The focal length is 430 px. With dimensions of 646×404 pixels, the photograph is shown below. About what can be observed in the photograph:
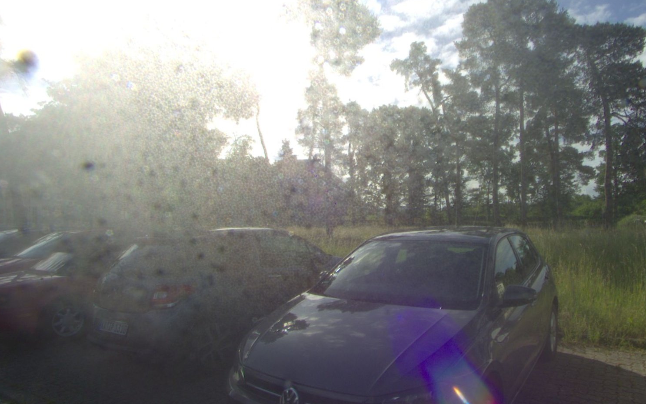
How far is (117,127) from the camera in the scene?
16.3 metres

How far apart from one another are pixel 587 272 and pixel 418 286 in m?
4.47

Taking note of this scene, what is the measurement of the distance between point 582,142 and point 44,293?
47403 millimetres

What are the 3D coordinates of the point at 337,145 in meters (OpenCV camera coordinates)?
(2.28, -7.69, 61.07)

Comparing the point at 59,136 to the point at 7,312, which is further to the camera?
the point at 59,136

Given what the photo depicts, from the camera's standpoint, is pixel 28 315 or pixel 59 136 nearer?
pixel 28 315

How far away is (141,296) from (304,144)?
60.7 metres

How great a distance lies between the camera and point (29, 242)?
8723 millimetres

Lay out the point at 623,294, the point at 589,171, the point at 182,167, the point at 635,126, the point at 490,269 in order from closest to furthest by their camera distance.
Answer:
the point at 490,269 → the point at 623,294 → the point at 182,167 → the point at 635,126 → the point at 589,171

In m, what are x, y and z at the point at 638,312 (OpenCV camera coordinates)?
(4.12, 1.38, 5.23)

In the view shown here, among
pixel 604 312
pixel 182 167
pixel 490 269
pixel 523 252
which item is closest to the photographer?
pixel 490 269

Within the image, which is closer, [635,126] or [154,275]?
[154,275]

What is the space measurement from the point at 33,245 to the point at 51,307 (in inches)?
153

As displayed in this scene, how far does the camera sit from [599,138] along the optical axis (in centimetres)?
3612

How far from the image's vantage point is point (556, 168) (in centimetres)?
4500

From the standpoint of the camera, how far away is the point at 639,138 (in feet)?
121

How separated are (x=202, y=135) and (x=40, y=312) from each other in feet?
44.9

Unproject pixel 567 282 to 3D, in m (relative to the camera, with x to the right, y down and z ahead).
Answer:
(4.19, 1.33, 6.98)

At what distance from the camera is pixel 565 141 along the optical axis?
142 ft

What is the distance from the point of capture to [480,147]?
53343 mm

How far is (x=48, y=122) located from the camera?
1581 cm

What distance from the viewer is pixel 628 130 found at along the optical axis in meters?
39.0

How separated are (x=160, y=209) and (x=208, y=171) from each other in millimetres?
14468
